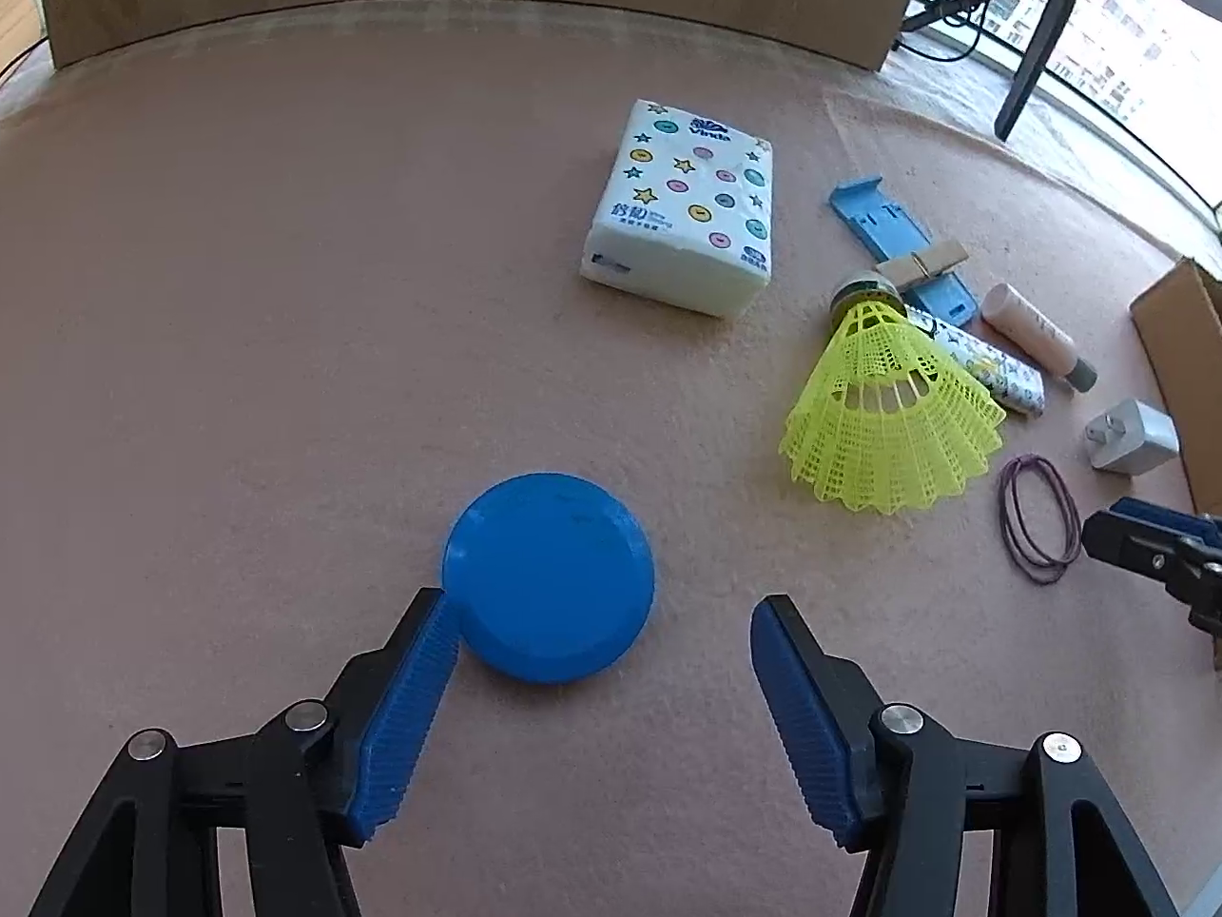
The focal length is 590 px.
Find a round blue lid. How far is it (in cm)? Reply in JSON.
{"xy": [546, 558], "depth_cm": 13.2}
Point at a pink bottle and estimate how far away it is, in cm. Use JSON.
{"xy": [1011, 313], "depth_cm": 20.3}
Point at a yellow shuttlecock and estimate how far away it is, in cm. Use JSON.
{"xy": [863, 451], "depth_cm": 16.5}
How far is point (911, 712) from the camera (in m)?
0.073
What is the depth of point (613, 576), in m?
0.134
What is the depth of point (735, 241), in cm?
16.1
